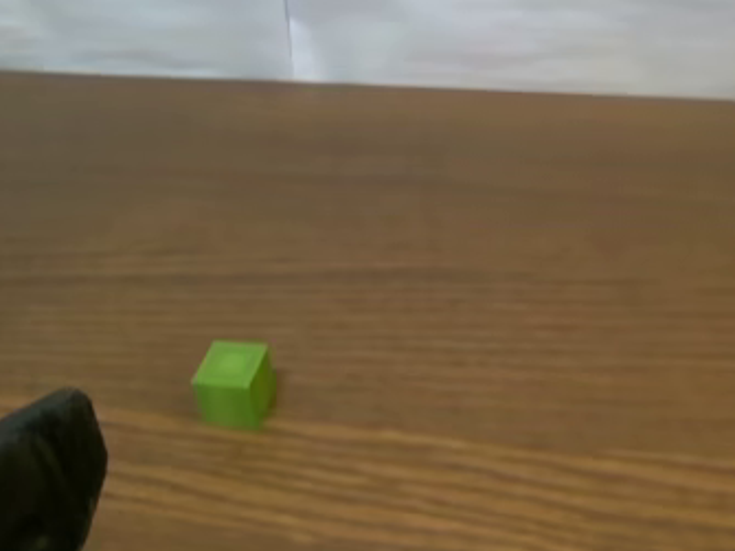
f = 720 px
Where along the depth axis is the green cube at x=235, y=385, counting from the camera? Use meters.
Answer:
approx. 0.304 m
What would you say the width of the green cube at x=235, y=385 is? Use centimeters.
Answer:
approx. 3.6 cm
